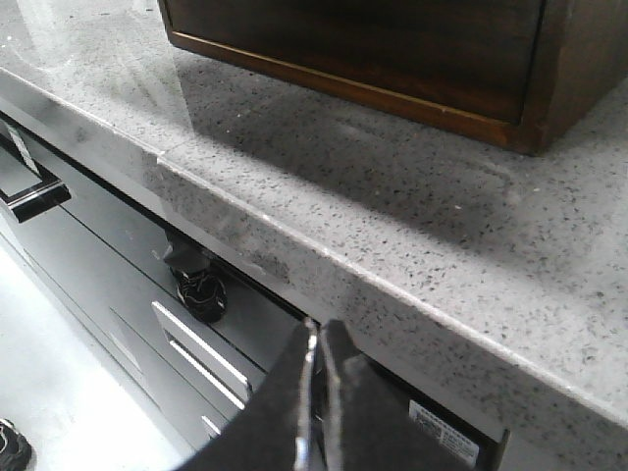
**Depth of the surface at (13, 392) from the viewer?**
122.4 cm

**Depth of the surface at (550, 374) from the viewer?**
15.4 cm

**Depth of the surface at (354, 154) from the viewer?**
27.0 cm

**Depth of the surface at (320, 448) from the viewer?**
9.9 cm

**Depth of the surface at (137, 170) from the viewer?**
32.5 cm

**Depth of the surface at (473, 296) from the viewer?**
18.1 cm

